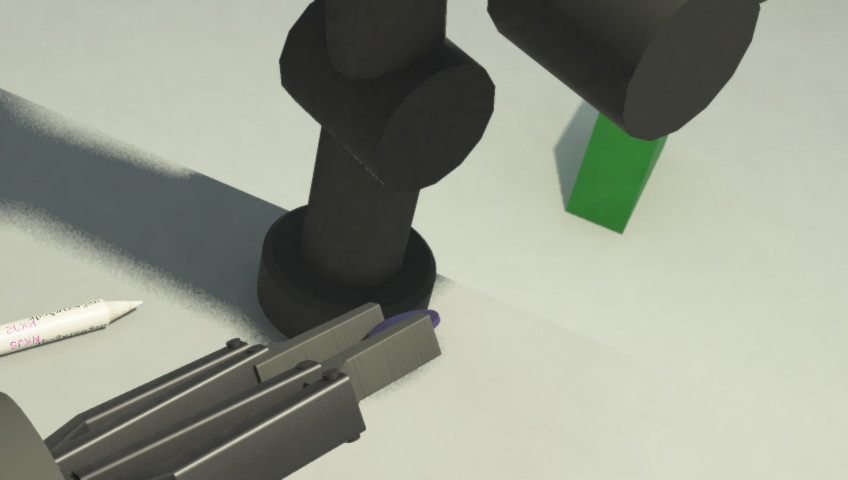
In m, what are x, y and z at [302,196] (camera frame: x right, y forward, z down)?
(-0.206, 2.173, -0.074)

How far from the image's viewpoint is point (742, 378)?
6.701 ft

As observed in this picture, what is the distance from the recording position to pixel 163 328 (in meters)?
0.648

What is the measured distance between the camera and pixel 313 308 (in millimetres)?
635

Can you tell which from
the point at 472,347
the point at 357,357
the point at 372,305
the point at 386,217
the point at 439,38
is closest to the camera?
the point at 357,357

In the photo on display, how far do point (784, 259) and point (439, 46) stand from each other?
1.852 metres

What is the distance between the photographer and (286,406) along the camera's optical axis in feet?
1.062

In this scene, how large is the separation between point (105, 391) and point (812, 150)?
7.248 ft

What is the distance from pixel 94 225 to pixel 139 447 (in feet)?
1.283

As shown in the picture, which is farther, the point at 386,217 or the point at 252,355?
the point at 386,217

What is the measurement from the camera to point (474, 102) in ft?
1.922

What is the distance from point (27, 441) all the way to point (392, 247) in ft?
1.140

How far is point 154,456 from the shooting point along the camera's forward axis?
325mm

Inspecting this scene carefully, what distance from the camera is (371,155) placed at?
0.567m

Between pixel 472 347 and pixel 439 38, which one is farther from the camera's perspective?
pixel 472 347

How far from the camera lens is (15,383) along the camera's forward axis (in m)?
0.604

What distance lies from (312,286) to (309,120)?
1.724 metres

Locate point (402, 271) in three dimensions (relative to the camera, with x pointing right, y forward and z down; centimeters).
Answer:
(-1.1, 66.3, 1.6)

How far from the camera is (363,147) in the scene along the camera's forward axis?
0.569m

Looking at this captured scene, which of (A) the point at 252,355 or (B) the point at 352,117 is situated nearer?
(A) the point at 252,355

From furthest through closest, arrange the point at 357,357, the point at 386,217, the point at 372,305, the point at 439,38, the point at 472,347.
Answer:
the point at 472,347 → the point at 386,217 → the point at 439,38 → the point at 372,305 → the point at 357,357

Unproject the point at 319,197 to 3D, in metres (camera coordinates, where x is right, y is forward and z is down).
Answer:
(-0.051, 0.625, -0.021)

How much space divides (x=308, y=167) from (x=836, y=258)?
969mm
